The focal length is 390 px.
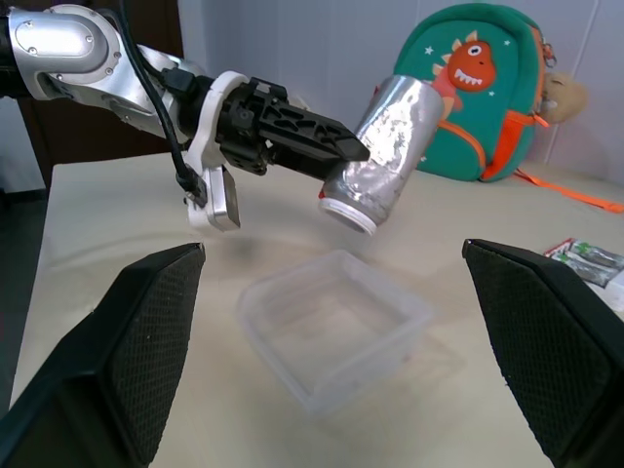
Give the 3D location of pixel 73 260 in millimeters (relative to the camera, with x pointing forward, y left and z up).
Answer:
(361, 222, -24)

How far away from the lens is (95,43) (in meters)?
0.260

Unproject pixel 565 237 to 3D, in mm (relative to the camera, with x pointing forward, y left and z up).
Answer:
(433, -290, -3)

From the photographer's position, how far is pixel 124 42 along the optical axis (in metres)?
0.242

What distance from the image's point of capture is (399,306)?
0.315 m

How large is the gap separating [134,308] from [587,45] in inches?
29.64

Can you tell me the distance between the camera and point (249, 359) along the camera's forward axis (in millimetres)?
260

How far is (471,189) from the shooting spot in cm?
55.7

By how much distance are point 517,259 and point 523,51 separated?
58.3 cm

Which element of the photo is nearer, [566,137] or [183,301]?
[183,301]

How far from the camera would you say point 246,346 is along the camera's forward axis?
27.0cm

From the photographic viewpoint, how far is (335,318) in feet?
0.989

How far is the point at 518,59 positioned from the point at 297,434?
57.1 cm

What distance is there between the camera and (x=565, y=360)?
0.064m

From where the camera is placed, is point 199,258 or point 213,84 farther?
point 213,84

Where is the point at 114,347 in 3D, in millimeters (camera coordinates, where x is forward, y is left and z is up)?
(59, 30, -17)

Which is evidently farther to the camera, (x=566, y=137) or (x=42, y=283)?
(x=566, y=137)

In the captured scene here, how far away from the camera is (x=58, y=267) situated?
350 mm

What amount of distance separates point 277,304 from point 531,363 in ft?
0.823

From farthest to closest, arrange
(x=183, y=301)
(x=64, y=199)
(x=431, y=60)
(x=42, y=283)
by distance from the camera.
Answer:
(x=431, y=60) > (x=64, y=199) > (x=42, y=283) > (x=183, y=301)

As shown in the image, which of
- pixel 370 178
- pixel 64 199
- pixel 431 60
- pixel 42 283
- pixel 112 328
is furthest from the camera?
pixel 431 60

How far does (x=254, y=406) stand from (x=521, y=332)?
0.186m

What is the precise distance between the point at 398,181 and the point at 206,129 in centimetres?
13.4
